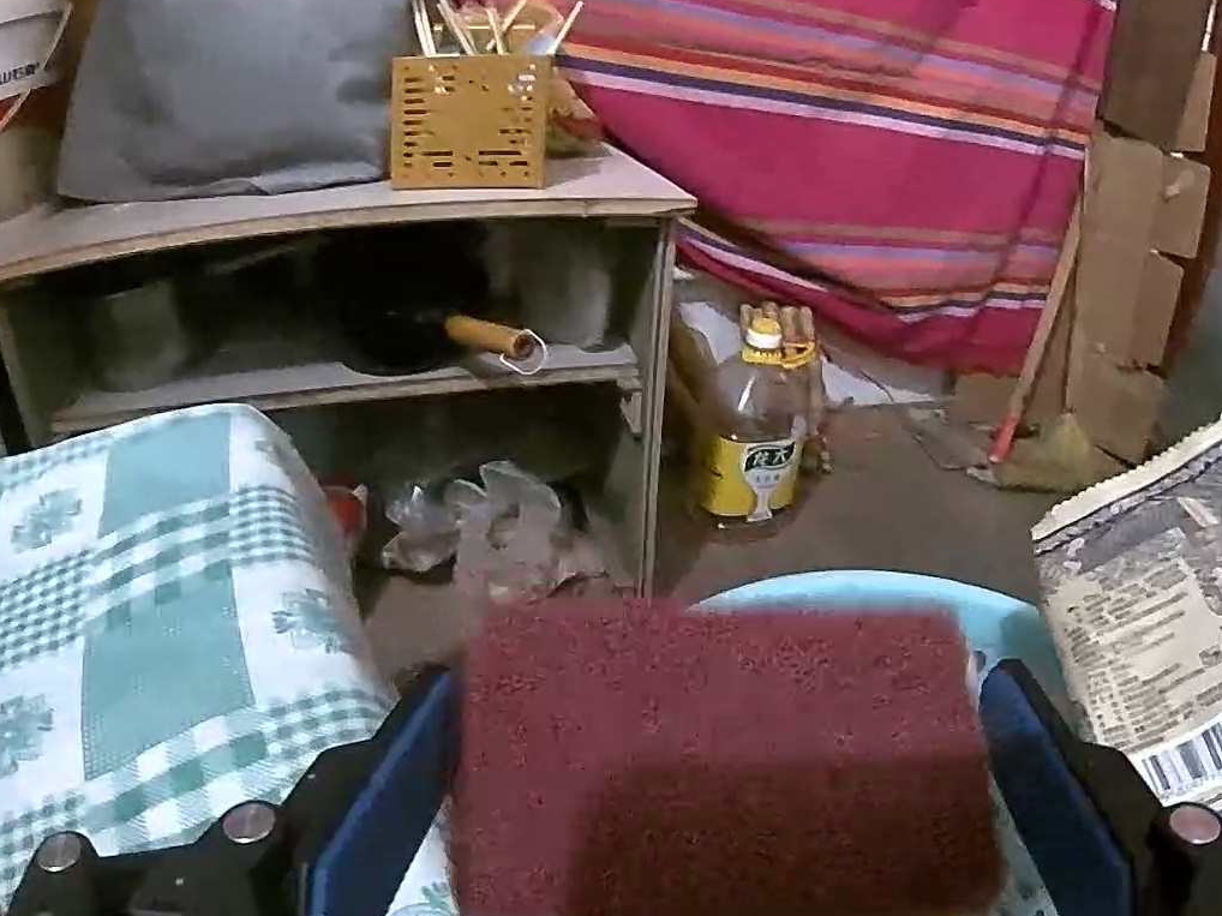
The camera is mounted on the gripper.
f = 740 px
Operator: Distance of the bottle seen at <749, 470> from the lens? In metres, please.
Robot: Looks like 1.082 m.
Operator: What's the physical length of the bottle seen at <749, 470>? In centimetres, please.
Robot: It comes to about 31.7 cm.
